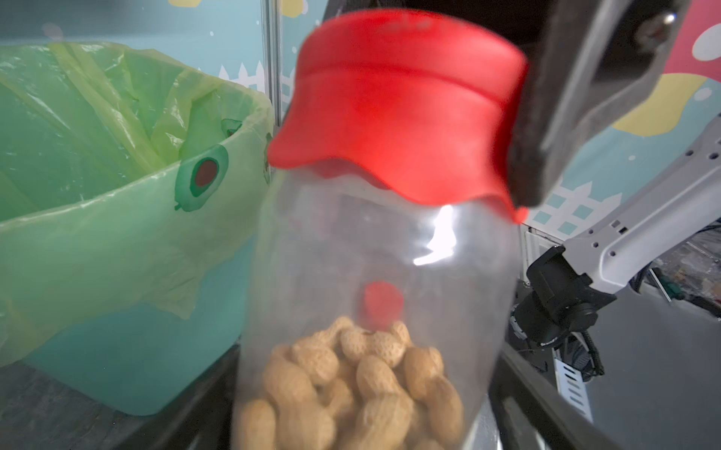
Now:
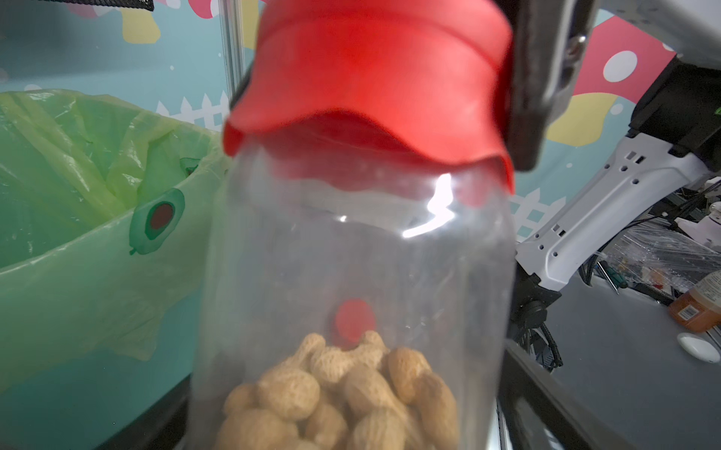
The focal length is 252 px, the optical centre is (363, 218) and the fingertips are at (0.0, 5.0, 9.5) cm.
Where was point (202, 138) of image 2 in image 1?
[244, 99]
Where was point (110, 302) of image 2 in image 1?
[155, 257]
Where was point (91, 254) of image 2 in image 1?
[138, 204]
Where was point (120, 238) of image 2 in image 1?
[166, 191]
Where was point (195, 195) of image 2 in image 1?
[238, 156]
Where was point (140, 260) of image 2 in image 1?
[184, 217]
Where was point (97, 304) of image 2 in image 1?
[142, 258]
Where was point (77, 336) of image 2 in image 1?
[123, 288]
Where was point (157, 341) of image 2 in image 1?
[197, 301]
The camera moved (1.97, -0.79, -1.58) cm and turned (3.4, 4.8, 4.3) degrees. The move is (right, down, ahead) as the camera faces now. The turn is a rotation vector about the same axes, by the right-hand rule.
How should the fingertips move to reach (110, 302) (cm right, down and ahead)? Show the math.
In image 1: (155, 257)
Lens distortion: small
With the camera's turn undone = (155, 257) rotated by (-3.4, -4.8, -4.3) degrees = (118, 294)
Shift in x = 118 - 110 = 8 px, too small to triangulate
Estimated depth ≈ 14.3 cm
Right of the camera ≈ -14.4 cm
Down from the camera ≈ 4.5 cm
From the fingertips = (right, down, depth) - fingertips = (-14.4, 4.5, 14.3) - (0.0, 5.0, 9.5) = (-14.4, -0.5, 4.8) cm
Between the fingers? no
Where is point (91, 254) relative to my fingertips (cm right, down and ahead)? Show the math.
In image 1: (138, 204)
Lens distortion: small, but non-square pixels can throw off triangulation
Estimated depth ≈ 12.6 cm
Right of the camera = (x - centre x) × depth / focal length = (91 - 363) × 12.6 / 252 = -13.6 cm
Down from the camera = (y - centre y) × depth / focal length = (254 - 218) × 12.6 / 252 = 1.8 cm
From the fingertips = (right, down, depth) - fingertips = (-13.6, 1.8, 12.6) - (0.0, 5.0, 9.5) = (-13.6, -3.2, 3.1) cm
Between the fingers? no
